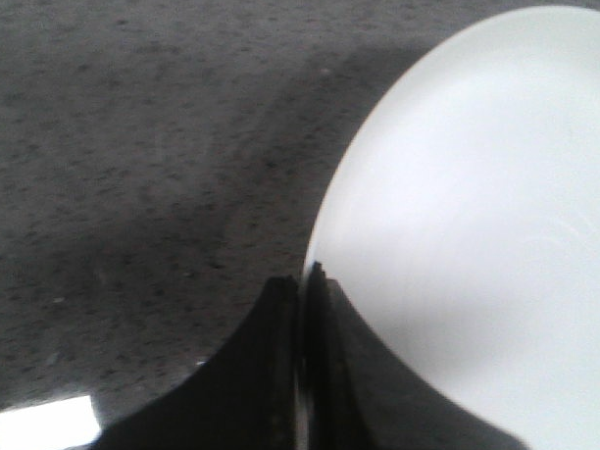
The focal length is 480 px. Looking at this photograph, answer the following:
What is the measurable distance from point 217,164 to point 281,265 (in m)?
0.052

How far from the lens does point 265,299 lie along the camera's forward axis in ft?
0.358

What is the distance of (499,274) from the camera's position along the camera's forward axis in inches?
7.03

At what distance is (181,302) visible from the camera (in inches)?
7.83

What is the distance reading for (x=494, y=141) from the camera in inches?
6.81

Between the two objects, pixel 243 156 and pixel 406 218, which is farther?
pixel 243 156

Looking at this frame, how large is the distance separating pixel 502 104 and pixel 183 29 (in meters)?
0.138

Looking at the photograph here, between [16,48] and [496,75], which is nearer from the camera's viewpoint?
[496,75]

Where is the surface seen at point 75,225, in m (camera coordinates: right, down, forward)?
(-0.088, 0.000, 0.191)

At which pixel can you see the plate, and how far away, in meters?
[480,235], 0.175 meters

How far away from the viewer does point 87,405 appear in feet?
0.614

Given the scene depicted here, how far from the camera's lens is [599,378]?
191mm

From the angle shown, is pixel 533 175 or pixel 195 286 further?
pixel 195 286

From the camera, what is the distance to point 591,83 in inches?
7.12

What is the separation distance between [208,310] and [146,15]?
13.0 cm

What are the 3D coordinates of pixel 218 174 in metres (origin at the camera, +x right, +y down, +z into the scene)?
(-0.035, -0.022, 0.207)

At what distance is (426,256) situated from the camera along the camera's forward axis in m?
0.169

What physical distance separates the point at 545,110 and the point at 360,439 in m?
0.159
